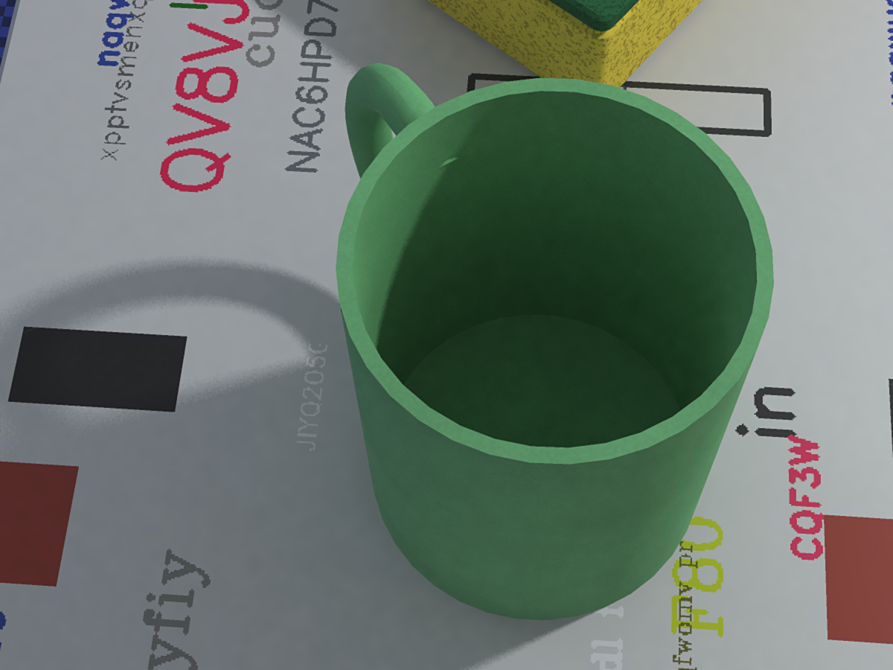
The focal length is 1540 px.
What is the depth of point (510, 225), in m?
0.340
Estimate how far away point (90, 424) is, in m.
0.375
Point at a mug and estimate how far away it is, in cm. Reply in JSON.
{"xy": [543, 330], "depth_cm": 37.9}
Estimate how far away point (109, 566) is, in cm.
36.0
